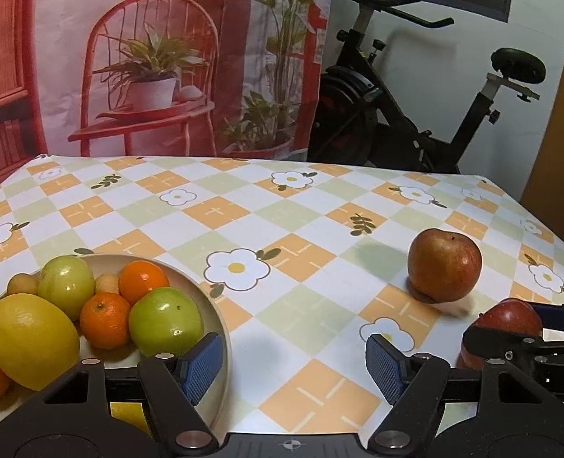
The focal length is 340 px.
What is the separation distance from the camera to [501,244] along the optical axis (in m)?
0.372

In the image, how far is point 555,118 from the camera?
0.603 m

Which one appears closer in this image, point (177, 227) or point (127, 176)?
point (177, 227)

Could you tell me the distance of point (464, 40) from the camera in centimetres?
112.6

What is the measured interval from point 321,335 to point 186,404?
0.579 feet

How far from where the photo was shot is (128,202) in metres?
0.371

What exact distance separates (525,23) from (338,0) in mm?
796

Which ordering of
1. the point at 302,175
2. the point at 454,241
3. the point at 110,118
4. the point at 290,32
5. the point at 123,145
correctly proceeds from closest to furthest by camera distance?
the point at 454,241, the point at 302,175, the point at 110,118, the point at 123,145, the point at 290,32

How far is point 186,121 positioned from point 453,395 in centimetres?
100.3

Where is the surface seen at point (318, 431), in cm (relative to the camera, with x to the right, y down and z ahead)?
(2.1, 11.6, 16.9)

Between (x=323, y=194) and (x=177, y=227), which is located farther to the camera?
(x=323, y=194)

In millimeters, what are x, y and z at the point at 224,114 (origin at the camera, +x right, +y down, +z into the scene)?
(-186, -373, 1048)

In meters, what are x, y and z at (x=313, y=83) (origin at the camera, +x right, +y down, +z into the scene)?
(0.122, -0.588, 1.269)

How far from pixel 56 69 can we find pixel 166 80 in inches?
12.62

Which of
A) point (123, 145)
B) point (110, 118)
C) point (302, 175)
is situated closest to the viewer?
point (302, 175)

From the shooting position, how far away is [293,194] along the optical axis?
42.0cm

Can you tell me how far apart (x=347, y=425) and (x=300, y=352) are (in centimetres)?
6.2

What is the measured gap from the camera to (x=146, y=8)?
67.4cm

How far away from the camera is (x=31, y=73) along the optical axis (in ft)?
1.774

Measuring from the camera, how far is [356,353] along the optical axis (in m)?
0.222

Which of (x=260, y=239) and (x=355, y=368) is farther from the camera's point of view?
(x=260, y=239)

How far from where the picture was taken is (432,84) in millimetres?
1303

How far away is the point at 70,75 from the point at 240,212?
62.7 cm
